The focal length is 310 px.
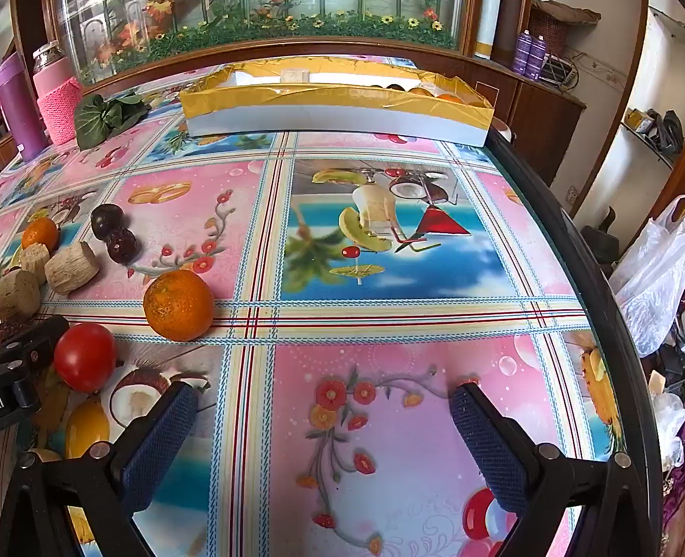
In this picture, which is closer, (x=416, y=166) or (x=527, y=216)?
(x=527, y=216)

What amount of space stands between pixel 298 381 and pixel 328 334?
2.5 cm

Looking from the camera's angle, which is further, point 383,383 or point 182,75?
point 182,75

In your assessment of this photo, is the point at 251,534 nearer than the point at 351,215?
Yes

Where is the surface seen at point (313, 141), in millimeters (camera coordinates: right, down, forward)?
(-23, -117, 243)

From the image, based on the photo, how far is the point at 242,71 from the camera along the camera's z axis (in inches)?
13.54

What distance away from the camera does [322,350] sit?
12.5 centimetres

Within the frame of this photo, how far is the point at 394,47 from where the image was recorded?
0.941 meters

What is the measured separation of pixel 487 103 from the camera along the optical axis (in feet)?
0.797

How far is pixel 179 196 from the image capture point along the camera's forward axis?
0.622ft

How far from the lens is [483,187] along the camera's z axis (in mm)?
215

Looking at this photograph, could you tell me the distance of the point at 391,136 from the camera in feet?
0.849

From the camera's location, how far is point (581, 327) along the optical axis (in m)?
0.137

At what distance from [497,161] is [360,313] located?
0.717 ft

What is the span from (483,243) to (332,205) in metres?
0.096

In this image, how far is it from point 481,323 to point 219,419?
12.4cm

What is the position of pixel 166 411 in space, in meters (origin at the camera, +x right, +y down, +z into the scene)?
(-0.056, 0.042, 0.079)

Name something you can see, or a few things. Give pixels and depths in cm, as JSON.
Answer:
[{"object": "tomato", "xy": [85, 357], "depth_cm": 9.0}, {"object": "tangerine", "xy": [178, 306], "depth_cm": 10.8}, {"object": "tray", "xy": [334, 118], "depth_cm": 24.4}]
